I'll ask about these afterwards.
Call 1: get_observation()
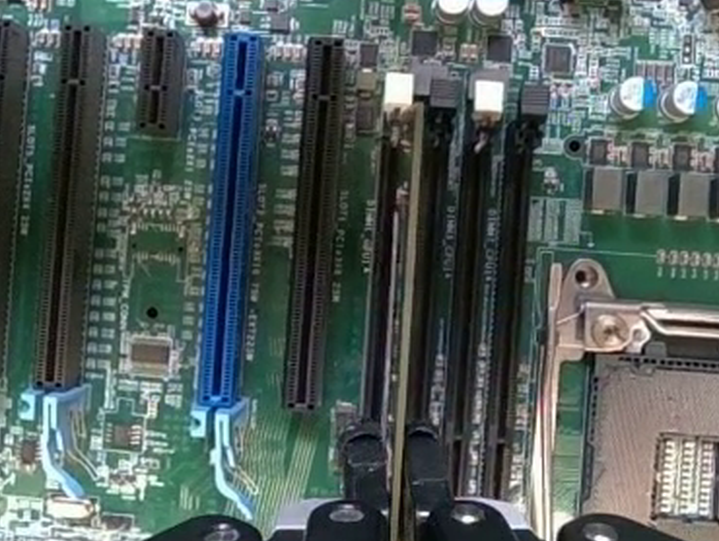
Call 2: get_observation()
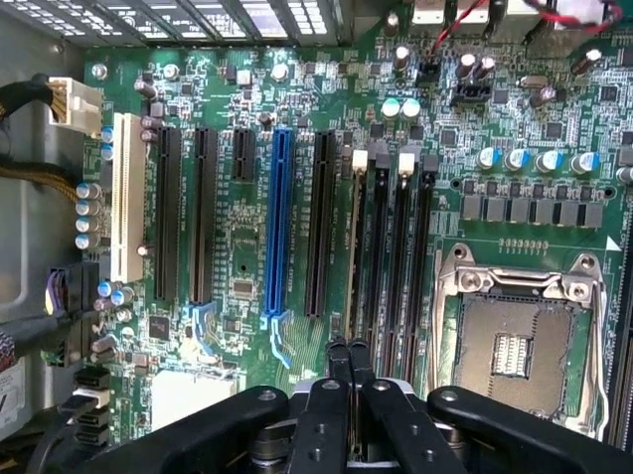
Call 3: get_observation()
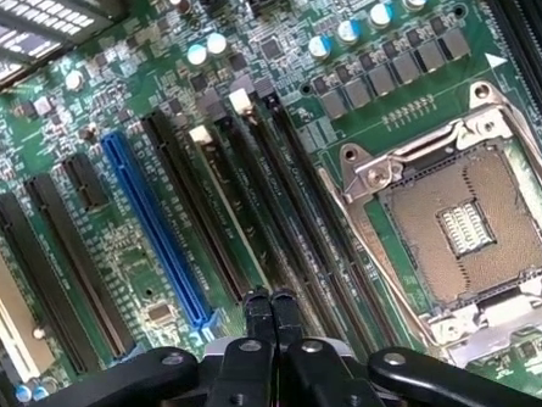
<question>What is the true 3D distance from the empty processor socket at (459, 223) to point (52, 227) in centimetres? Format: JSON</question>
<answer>{"answer_cm": 17.2}</answer>
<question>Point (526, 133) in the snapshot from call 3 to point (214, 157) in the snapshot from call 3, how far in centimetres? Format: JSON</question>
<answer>{"answer_cm": 12.3}</answer>
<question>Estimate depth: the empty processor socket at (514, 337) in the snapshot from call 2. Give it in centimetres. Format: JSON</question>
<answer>{"answer_cm": 18.4}</answer>
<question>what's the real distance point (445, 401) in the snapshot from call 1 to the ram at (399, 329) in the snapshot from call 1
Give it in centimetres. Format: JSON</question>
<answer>{"answer_cm": 2.1}</answer>
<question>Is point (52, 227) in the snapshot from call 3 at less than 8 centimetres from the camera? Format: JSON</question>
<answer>{"answer": false}</answer>
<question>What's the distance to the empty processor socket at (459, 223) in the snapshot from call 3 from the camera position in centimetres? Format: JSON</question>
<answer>{"answer_cm": 20.2}</answer>
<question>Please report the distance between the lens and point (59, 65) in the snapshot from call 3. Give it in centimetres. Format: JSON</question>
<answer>{"answer_cm": 20.3}</answer>
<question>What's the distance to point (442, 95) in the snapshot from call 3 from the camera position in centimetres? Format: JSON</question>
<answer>{"answer_cm": 19.4}</answer>
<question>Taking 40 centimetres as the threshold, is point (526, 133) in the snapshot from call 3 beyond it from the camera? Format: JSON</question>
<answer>{"answer": false}</answer>
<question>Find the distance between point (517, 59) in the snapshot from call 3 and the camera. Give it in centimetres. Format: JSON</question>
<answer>{"answer_cm": 18.8}</answer>
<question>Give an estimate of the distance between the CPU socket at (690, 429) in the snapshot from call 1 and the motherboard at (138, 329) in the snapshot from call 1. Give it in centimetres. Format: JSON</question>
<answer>{"answer_cm": 13.8}</answer>
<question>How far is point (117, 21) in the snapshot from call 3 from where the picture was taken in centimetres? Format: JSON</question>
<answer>{"answer_cm": 19.7}</answer>
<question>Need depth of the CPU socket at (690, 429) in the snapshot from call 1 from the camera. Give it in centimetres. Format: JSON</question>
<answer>{"answer_cm": 19.0}</answer>
